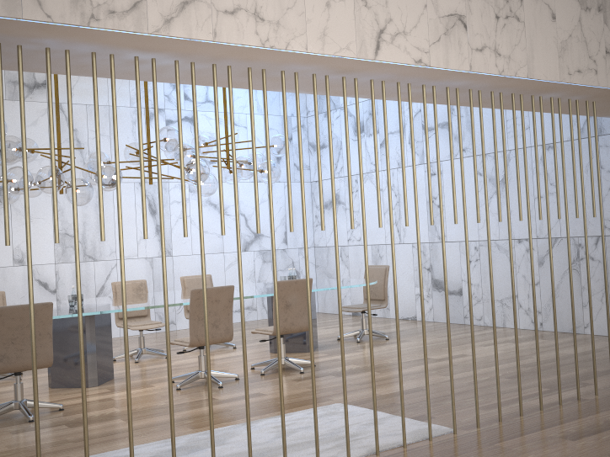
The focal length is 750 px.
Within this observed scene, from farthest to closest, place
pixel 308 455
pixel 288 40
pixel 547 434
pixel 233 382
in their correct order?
pixel 233 382, pixel 547 434, pixel 308 455, pixel 288 40

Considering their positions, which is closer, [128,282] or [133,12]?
[133,12]

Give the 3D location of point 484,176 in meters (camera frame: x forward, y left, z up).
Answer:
(5.59, -1.33, 0.39)

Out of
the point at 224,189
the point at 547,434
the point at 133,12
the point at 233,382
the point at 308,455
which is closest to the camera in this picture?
the point at 133,12

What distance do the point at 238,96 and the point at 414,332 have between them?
17.8ft

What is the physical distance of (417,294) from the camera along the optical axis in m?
12.1

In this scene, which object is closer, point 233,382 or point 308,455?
point 308,455

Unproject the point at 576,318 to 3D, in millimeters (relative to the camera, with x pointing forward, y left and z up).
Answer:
(9837, -3505, -1164)

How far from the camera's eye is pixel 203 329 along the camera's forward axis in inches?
290

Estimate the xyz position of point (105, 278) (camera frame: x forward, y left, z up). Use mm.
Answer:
(11810, 3183, -807)

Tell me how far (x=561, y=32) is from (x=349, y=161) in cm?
219

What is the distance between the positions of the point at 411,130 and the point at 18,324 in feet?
12.1

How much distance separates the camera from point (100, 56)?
412 centimetres

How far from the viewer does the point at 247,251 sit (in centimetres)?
1341

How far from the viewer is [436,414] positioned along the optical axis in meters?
5.87

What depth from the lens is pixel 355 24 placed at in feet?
14.9

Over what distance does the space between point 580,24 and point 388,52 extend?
208cm

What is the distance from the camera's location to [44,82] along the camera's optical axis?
11354mm

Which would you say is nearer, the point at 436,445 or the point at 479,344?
the point at 436,445

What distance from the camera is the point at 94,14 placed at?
11.7 feet

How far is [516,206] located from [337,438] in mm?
6210

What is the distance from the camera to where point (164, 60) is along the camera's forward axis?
4285 mm

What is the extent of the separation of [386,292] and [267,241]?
3.86 metres
